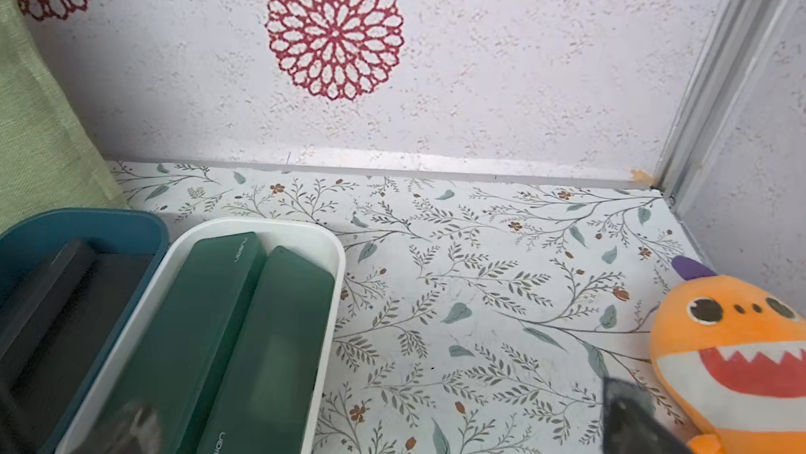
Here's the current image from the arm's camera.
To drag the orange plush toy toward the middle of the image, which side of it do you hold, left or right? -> left
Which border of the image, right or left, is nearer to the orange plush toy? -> right
